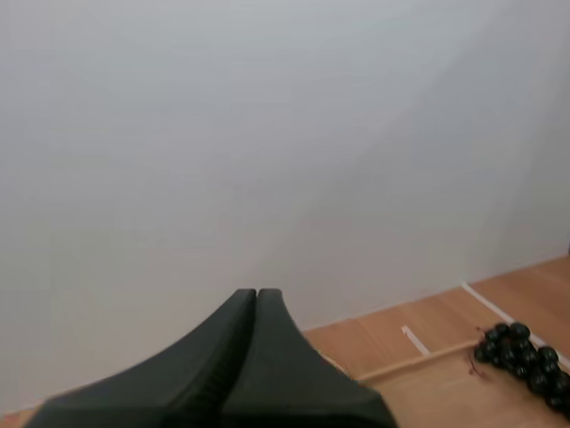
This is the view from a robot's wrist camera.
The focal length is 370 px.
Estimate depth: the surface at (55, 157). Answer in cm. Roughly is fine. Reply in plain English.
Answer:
I'd estimate 45 centimeters.
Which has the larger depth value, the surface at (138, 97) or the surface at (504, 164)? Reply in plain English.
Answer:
The surface at (504, 164) is further away.
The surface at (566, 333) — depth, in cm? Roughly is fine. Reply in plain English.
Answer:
Somewhere near 50 centimeters.
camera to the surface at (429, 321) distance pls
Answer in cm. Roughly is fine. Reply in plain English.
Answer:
Its depth is about 57 centimeters.
